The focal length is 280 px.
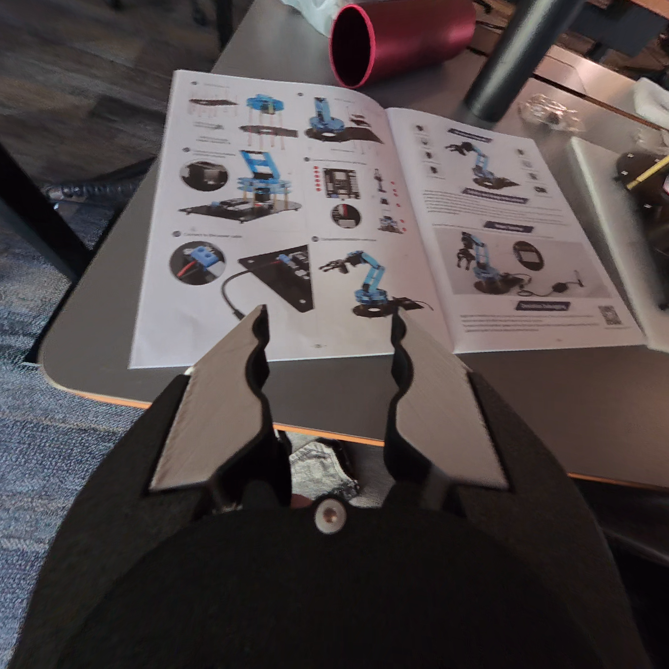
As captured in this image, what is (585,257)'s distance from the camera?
0.960 ft

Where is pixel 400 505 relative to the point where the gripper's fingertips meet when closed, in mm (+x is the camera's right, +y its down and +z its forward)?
(13, 49, -96)

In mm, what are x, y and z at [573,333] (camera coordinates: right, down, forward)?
(209, 0, 245)

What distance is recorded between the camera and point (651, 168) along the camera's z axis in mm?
347

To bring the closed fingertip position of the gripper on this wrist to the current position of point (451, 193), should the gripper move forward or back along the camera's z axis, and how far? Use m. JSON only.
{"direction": "forward", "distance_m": 0.125}

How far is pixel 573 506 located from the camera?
2.24 inches

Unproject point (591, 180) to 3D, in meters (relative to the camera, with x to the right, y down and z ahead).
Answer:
(0.322, -0.193, 0.351)

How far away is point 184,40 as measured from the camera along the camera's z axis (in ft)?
4.579

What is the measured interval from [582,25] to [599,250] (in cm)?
124.1

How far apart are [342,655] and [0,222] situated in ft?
4.539

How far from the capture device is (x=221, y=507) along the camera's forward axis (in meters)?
0.065

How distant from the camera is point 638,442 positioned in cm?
21.6

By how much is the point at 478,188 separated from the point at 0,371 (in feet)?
3.678

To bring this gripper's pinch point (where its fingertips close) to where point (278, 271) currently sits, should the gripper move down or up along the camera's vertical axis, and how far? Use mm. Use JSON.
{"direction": "up", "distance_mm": 30}

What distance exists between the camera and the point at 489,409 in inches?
3.08

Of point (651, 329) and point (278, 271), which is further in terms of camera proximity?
point (651, 329)

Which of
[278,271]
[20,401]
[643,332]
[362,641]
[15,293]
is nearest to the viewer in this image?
[362,641]

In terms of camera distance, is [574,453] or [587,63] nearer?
[574,453]

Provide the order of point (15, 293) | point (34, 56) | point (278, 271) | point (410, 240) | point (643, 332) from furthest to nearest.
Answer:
point (34, 56), point (15, 293), point (643, 332), point (410, 240), point (278, 271)

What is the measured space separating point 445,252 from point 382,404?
14.8cm

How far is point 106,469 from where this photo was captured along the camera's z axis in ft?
0.206

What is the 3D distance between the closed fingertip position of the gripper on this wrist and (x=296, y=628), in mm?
126

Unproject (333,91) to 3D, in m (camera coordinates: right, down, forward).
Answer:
(-0.001, -0.247, 0.284)

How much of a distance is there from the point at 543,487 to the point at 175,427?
87 millimetres

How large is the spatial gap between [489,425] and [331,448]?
60.3cm

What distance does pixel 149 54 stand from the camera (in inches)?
51.17

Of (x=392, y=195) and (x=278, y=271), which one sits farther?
(x=392, y=195)
